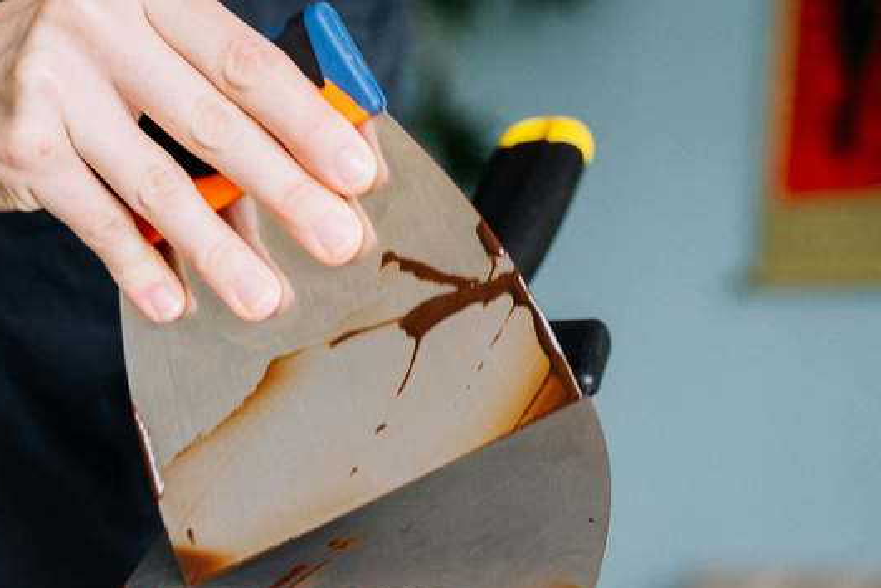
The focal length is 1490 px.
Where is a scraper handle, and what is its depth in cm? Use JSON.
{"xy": [533, 185], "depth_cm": 46.9}
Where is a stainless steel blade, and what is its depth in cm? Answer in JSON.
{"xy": [428, 539], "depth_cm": 42.6}
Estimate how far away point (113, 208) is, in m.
0.409
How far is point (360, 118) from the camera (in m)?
0.406
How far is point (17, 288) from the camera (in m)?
0.571
